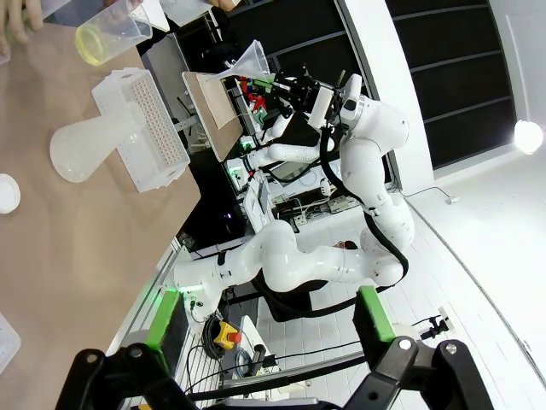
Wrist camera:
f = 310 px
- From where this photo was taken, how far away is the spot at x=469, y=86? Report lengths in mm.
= 4164
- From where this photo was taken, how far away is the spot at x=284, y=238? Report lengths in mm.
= 886
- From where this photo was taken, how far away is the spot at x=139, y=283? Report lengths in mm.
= 560
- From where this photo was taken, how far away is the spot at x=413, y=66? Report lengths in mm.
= 4155
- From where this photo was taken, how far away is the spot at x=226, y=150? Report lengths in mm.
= 2069
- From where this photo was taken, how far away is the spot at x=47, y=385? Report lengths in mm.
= 267
